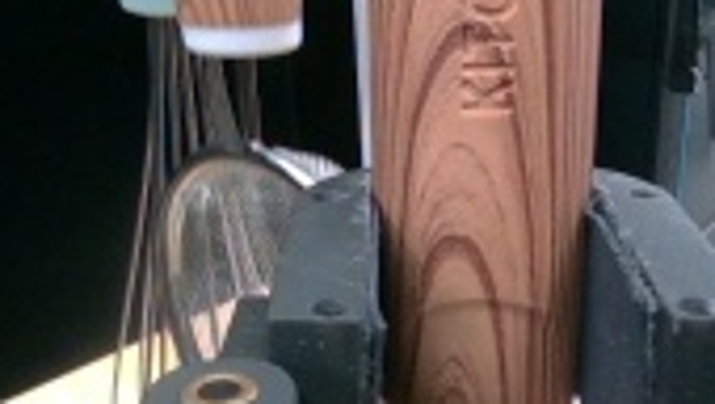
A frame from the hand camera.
How far into the scene is the spot at <23, 199>, counting from the camera, in m?
Roughly 1.21 m from the viewpoint.
How far back from the lens is the handle at <489, 35>, in m?
I'd say 0.09 m.
From this vantage point, how far off is the spot at <662, 48>, in m?
About 1.47 m.
What depth would a depth sensor at the camera report for the spot at <523, 73>, in m?
Approximately 0.09 m.
